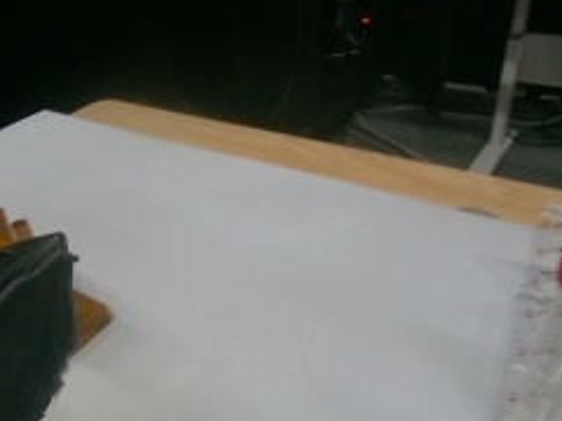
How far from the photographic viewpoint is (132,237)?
0.42 m

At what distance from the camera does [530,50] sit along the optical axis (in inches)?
60.73

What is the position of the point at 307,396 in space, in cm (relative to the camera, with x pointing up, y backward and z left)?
(-10.3, -28.0, -1.5)

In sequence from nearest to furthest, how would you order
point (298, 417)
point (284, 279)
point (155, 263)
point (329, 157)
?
point (298, 417)
point (284, 279)
point (155, 263)
point (329, 157)

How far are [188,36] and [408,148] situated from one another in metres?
0.84

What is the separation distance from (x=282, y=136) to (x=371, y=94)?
165.4 cm

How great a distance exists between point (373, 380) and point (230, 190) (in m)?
0.24

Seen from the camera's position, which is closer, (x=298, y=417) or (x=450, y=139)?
(x=298, y=417)

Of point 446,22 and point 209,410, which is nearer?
point 209,410

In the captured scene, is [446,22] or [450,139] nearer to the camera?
[446,22]

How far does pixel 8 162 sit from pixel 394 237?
0.42m

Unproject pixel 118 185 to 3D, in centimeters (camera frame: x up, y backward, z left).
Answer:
(2.4, -49.1, 15.8)

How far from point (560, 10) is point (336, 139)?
83.8 cm

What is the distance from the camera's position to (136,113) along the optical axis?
68.4 cm

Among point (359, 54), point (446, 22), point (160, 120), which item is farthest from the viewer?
point (359, 54)

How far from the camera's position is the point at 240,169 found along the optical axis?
498 mm

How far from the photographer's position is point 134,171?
512 mm

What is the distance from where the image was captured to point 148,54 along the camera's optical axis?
161.9 cm

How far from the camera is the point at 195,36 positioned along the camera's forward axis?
1609 mm

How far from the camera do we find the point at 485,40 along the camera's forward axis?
205.4 centimetres

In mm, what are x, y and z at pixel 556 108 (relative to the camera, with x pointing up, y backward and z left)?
(383, -1941, -1034)

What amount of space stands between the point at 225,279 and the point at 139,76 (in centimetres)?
144.7

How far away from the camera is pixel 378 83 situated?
2.18m
